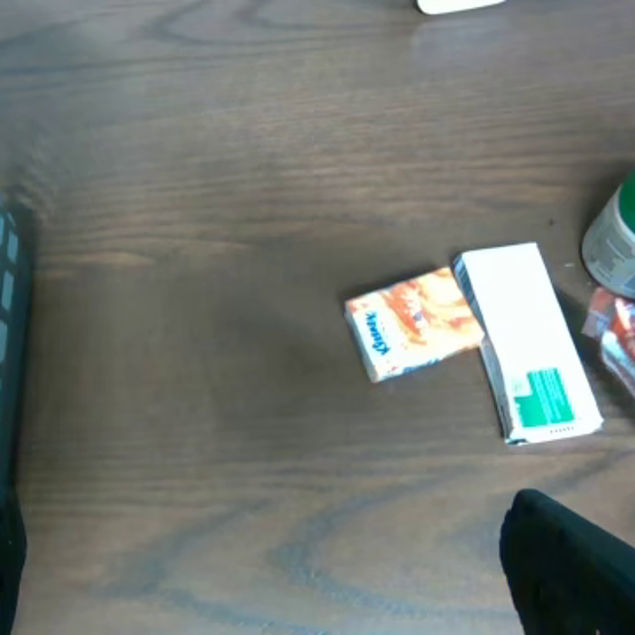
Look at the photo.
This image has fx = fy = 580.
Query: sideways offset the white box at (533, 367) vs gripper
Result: right: 16.5 cm
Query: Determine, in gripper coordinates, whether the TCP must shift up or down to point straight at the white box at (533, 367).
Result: down
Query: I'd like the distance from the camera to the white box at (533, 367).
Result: 34.6 cm
